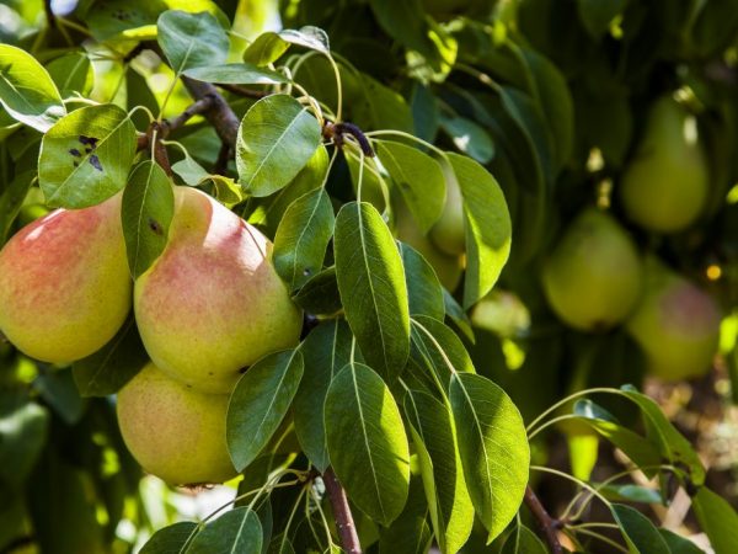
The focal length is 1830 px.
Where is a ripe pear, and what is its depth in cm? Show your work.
Pixel: (213, 298)
Edge pixels: (206, 195), (218, 392)
Size in pixels = sqrt((218 - 206)**2 + (392 - 195)**2) = 197 px
Physical size ~ 8.5 cm
Depth = focal length * physical size / size in pixels = 1830 * 8.5 / 197 = 79.0 cm
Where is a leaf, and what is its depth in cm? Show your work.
Pixel: (373, 287)
Edge pixels: (353, 202), (392, 378)
Size in pixels = sqrt((392 - 353)**2 + (378 - 202)**2) = 180 px
Physical size ~ 7.6 cm
Depth = focal length * physical size / size in pixels = 1830 * 7.6 / 180 = 77.3 cm
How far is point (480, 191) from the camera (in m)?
0.891
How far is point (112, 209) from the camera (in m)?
0.823
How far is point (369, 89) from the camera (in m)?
1.048
